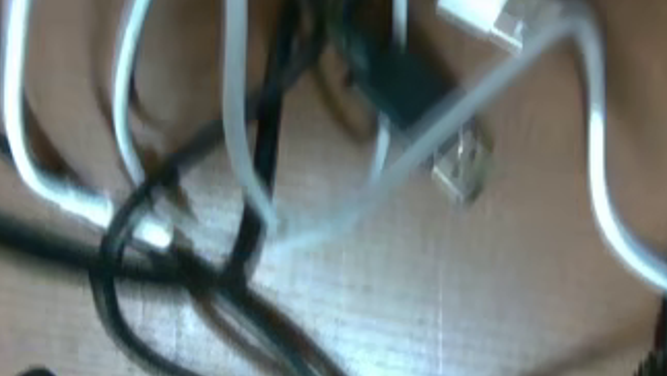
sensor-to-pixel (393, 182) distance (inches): 6.2
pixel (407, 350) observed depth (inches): 6.7
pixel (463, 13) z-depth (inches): 5.5
